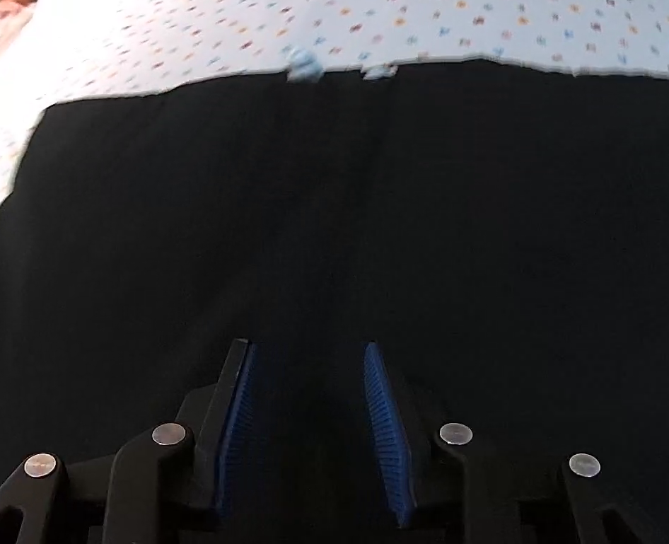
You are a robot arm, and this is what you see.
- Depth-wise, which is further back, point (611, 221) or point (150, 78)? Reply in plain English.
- For point (611, 221) versus point (150, 78), the deeper object is point (150, 78).
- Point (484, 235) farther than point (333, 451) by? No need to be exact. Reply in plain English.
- The range offset of point (484, 235) beyond point (333, 451) is 2 centimeters.
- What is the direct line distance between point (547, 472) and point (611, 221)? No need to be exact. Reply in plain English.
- Measured in 3D, the distance from point (547, 472) to point (611, 221) is 12 centimeters.
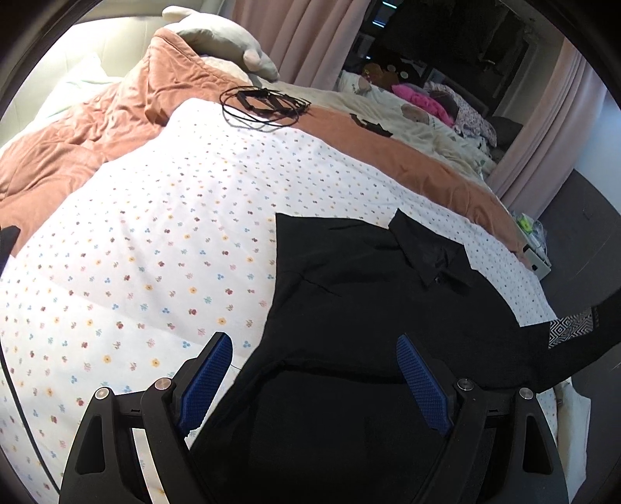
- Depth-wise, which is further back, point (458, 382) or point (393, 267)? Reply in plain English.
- For point (458, 382) versus point (393, 267), the deeper object is point (393, 267).
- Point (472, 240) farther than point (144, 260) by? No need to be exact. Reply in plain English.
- The range offset of point (472, 240) beyond point (144, 260) is 29 centimeters.
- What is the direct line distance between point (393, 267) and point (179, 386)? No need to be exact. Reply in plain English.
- Measured in 3D, the distance from point (393, 267) to point (179, 386) is 30 centimeters.
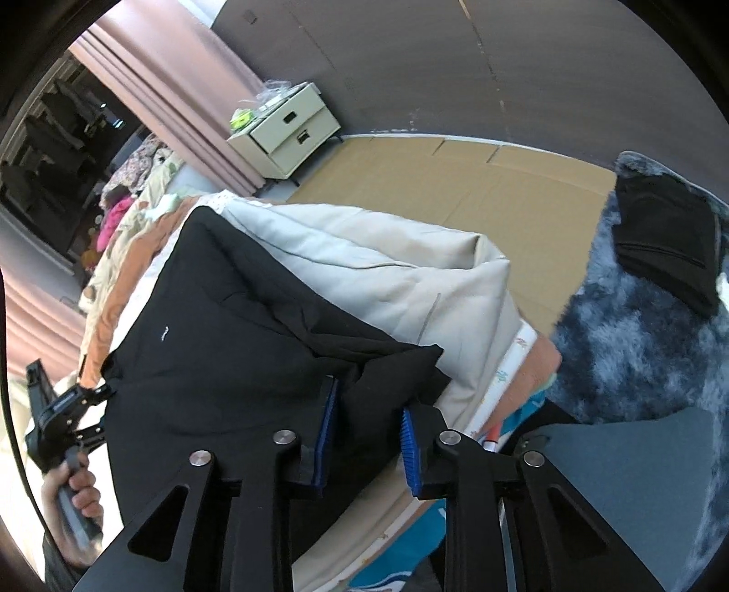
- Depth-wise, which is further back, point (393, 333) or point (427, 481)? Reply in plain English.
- For point (393, 333) versus point (427, 481), the deeper object is point (393, 333).
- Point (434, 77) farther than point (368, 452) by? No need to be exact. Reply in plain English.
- The range offset of point (434, 77) beyond point (368, 452) is 60 centimeters.
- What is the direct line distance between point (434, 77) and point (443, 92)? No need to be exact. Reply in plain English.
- Measured in 3D, the distance from point (434, 77) to point (443, 92) is 7 centimeters.
